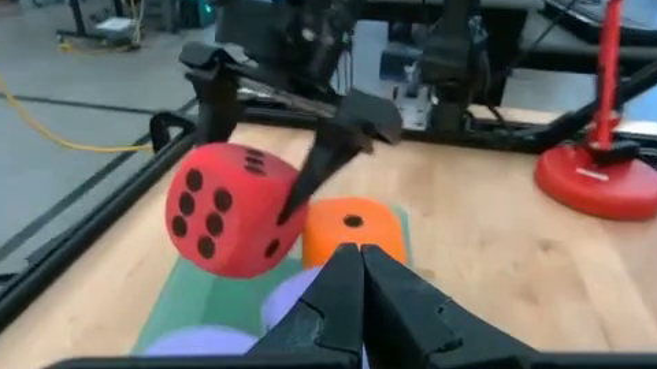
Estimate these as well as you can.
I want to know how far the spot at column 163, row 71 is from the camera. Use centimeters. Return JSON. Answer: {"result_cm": 343.1}
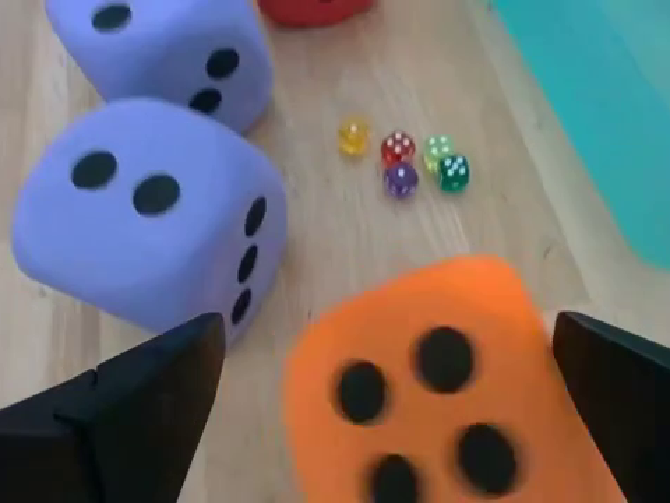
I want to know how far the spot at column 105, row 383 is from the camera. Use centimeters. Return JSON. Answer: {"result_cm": 7.0}
